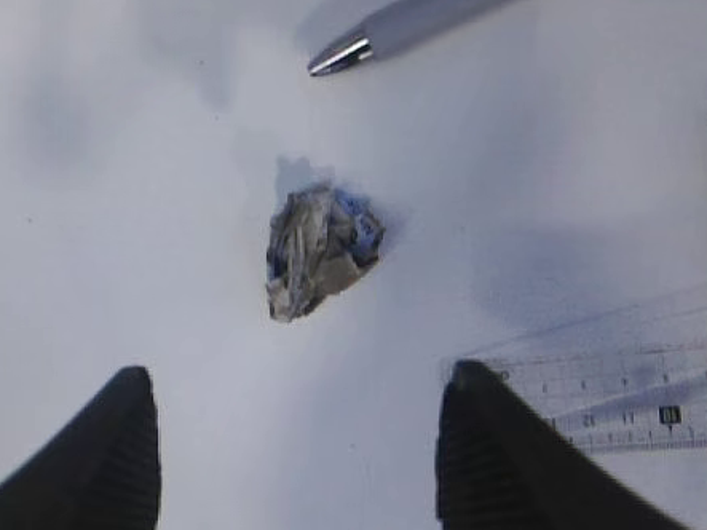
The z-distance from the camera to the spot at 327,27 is 191 mm.
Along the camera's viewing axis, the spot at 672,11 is 189 mm out.
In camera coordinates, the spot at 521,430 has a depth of 97 mm.
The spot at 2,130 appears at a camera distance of 202 mm.
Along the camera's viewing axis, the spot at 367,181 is 204 mm out.
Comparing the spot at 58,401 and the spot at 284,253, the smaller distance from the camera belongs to the spot at 284,253.
